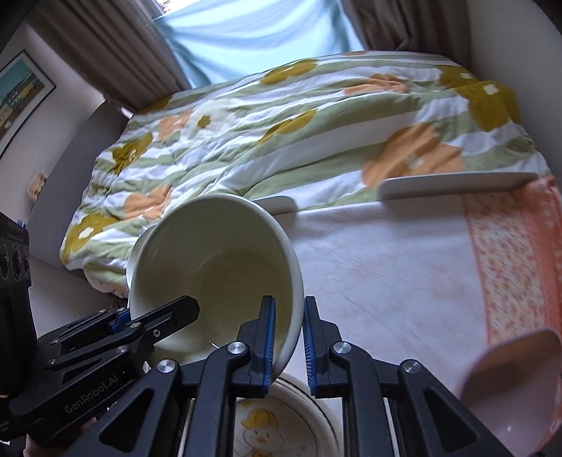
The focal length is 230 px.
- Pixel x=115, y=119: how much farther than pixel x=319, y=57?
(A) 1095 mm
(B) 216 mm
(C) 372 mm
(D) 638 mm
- B
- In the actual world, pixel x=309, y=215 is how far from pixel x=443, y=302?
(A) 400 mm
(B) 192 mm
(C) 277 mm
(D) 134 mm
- B
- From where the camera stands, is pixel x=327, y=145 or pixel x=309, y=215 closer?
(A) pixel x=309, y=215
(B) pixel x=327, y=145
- A
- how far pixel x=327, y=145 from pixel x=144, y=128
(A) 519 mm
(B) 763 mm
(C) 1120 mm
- C
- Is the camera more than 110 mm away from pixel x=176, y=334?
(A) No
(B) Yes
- B
